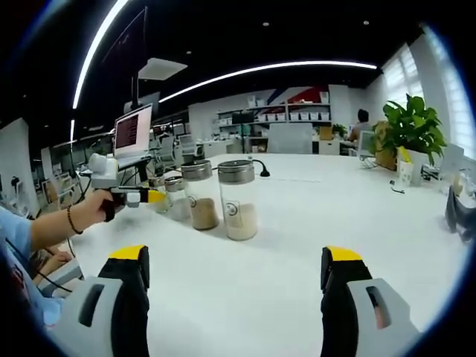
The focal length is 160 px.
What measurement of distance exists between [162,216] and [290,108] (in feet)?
16.862

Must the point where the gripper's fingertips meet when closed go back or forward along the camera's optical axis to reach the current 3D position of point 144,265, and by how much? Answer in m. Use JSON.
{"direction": "back", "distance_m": 0.049}

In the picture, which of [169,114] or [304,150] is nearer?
[304,150]

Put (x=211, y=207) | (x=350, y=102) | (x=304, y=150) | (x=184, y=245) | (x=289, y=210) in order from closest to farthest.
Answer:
(x=184, y=245)
(x=211, y=207)
(x=289, y=210)
(x=304, y=150)
(x=350, y=102)

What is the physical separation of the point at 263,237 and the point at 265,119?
207.53 inches

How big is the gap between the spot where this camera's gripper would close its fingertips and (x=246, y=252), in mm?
104

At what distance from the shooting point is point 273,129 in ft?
5.095

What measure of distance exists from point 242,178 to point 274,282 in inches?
5.67

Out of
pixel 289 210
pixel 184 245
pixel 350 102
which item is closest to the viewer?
pixel 184 245

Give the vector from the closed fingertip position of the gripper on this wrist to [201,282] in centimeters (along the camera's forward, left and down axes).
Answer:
(3.2, 5.5, 7.6)

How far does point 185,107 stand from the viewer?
212.97 inches

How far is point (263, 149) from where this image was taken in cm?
530.7

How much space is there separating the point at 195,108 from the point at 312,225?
6.061 meters

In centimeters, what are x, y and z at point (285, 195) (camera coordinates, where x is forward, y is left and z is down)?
(40.2, -13.0, 4.6)

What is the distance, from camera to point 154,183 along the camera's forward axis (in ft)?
1.130

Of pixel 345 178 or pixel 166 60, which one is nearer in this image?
pixel 345 178

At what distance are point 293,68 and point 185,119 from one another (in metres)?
4.222

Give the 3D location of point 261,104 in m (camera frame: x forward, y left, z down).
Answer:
(4.924, -0.882, -2.513)

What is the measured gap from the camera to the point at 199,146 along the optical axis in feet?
12.139

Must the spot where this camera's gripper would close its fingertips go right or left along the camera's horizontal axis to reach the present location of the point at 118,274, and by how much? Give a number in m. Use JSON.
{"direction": "left", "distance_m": 0.078}

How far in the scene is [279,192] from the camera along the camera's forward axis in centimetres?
42.6

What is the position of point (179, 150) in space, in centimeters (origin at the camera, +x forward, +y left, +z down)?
(378.1, 144.6, -69.3)

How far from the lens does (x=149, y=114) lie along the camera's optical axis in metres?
0.599

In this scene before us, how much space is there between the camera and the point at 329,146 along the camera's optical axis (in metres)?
2.444

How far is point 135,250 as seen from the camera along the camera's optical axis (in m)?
0.082

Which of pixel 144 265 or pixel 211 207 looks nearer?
pixel 144 265

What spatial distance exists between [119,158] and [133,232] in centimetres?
58.7
